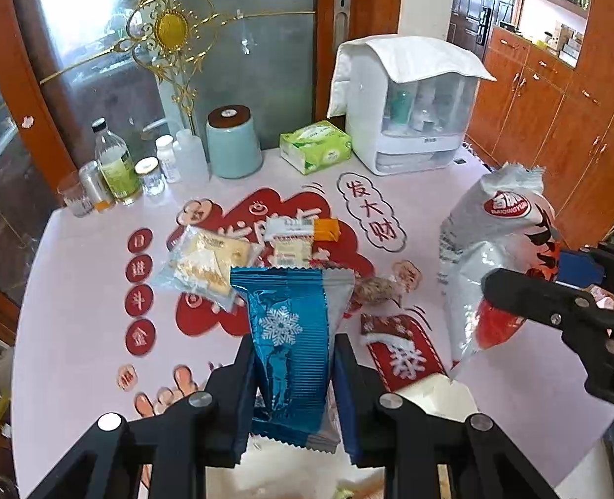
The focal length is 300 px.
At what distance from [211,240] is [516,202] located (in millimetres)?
449

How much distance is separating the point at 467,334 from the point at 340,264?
36.7 cm

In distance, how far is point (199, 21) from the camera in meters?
0.44

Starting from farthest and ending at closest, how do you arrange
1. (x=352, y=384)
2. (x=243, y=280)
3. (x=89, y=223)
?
(x=89, y=223) > (x=243, y=280) > (x=352, y=384)

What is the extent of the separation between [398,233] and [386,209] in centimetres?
6.1

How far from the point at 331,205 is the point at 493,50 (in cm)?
205.4

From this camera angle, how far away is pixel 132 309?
42.5 cm

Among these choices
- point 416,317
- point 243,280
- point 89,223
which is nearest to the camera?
point 243,280

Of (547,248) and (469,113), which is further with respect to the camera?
(469,113)

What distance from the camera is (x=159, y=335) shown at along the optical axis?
40.2 cm

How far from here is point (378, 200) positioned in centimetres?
59.0

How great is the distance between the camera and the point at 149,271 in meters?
0.47

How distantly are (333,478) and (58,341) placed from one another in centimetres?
48.7

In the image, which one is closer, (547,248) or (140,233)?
(547,248)

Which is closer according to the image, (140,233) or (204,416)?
(204,416)

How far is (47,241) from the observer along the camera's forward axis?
1.673ft

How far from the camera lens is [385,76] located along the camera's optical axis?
1.464 ft

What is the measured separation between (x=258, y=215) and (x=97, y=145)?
0.36m

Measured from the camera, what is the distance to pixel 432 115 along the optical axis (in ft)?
1.80

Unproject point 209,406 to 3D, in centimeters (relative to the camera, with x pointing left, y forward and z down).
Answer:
(2.6, 7.1, 4.2)

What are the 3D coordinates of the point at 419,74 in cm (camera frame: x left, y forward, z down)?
(-19.7, 43.9, -30.4)

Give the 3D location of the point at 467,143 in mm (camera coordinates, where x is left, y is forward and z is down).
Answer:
(-1269, 2047, -845)

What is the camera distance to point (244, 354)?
0.318 feet
